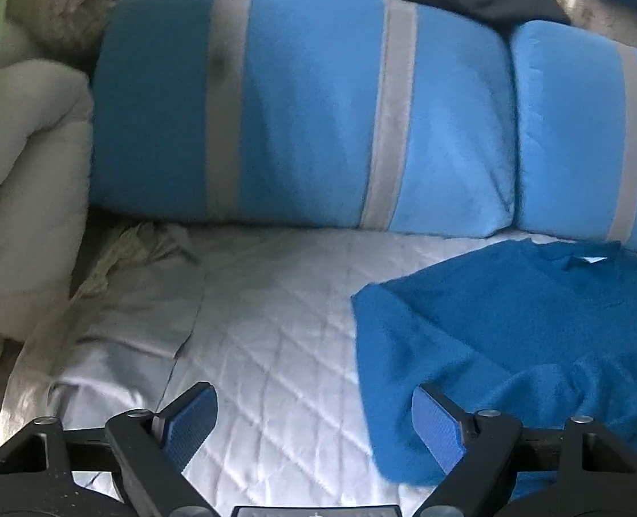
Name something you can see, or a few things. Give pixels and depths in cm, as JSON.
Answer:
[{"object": "quilted bed", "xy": [263, 325], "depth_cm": 40.0}]

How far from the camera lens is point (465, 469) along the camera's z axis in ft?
0.23

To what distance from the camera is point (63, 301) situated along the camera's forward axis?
37.6 cm

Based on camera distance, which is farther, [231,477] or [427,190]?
[427,190]

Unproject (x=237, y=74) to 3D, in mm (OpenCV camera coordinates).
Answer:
(-92, -213, 449)

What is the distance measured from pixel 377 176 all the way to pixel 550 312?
9.97 inches

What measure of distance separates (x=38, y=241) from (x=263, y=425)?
28.2cm

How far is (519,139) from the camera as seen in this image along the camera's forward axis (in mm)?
515

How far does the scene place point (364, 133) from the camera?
18.82 inches

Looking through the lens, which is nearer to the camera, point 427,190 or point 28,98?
point 28,98

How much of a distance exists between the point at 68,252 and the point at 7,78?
19.8 cm

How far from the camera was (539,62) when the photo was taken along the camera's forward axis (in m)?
0.47

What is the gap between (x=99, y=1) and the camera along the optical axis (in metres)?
0.43

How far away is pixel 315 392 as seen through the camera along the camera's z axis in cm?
33.1

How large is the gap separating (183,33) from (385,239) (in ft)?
1.19

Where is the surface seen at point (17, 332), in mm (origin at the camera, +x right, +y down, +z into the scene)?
(-295, 66, 332)

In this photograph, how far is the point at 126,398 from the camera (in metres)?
0.30

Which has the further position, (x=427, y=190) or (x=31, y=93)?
(x=427, y=190)
